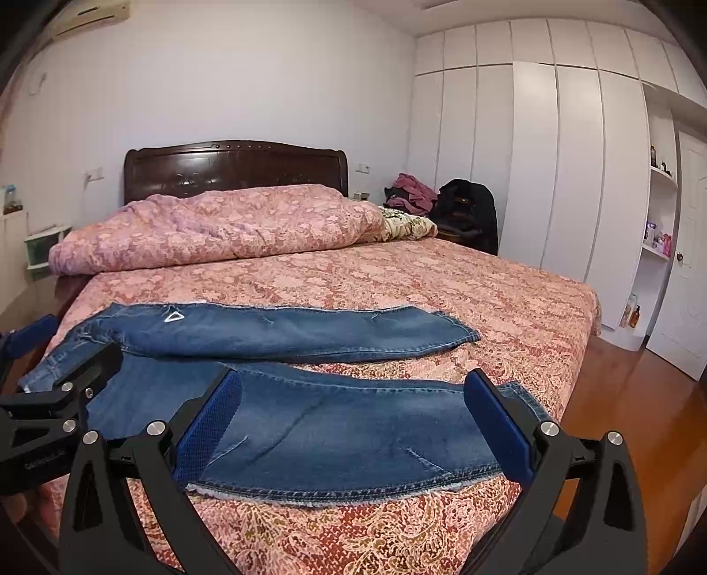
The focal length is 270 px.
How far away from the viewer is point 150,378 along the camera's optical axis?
0.968 feet

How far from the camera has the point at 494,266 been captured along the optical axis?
1083mm

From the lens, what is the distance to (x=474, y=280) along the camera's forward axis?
0.863 meters

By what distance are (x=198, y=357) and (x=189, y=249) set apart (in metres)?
0.587

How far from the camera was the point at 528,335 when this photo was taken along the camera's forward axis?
503 mm

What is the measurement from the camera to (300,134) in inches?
76.43

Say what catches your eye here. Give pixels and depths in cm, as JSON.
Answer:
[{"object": "headboard", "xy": [234, 166], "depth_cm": 168.0}]

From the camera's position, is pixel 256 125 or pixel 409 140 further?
pixel 409 140

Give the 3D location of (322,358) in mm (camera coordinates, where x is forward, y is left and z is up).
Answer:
(390, 47, -92)

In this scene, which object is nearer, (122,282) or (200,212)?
(122,282)

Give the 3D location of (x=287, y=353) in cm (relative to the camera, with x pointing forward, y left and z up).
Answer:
(38.2, 9.8, -8.4)

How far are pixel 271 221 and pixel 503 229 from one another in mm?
1792

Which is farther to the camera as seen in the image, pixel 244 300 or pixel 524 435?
pixel 244 300

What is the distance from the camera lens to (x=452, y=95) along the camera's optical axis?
6.562 feet

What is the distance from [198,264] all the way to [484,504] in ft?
3.123

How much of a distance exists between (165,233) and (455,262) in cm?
113.0

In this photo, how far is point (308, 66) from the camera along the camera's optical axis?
1703mm

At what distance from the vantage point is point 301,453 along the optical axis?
23.6 cm
